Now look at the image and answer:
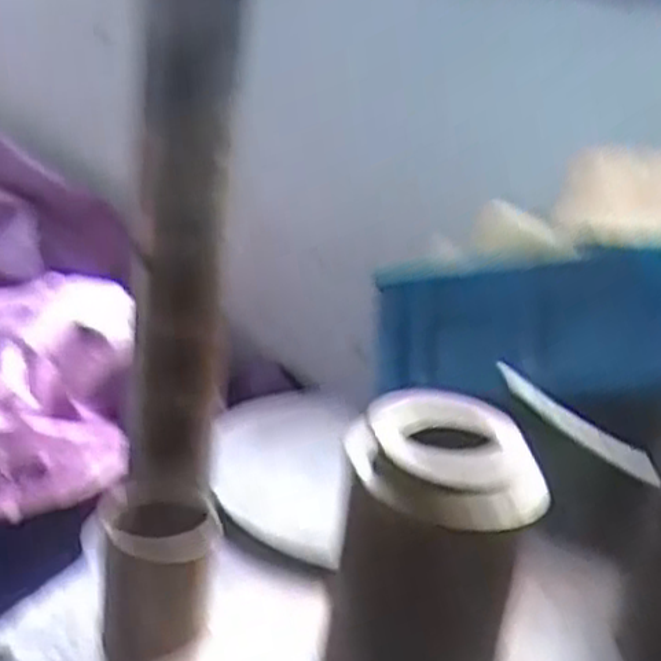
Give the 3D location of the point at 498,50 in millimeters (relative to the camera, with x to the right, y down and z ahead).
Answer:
(191, -319, 1140)

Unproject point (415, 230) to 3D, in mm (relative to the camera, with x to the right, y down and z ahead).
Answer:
(124, -146, 1440)

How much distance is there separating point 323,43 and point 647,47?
563mm

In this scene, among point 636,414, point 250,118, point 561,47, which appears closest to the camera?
point 636,414

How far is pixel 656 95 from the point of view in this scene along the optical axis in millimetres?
1368

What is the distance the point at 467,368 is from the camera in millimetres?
853

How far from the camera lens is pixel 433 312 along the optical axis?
85.7 centimetres

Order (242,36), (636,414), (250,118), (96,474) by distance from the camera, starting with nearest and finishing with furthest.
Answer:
1. (636,414)
2. (242,36)
3. (96,474)
4. (250,118)

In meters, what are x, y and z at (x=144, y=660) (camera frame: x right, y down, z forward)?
(-0.113, 0.201, 0.586)

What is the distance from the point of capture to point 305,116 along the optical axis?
3.481 ft

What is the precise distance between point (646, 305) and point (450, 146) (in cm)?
54.4

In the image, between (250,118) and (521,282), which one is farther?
(250,118)

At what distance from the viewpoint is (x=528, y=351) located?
83.2 cm

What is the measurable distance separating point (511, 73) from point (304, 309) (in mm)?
463

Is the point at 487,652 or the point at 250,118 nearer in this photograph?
the point at 487,652

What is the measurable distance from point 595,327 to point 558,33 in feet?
1.654

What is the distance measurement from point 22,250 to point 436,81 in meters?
0.563

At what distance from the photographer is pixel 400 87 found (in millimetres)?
1106

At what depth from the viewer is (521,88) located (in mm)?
1232

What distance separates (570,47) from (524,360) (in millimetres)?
541

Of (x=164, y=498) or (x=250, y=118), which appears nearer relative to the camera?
(x=164, y=498)

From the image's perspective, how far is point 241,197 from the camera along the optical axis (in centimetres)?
121.8

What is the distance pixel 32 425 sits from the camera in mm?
889
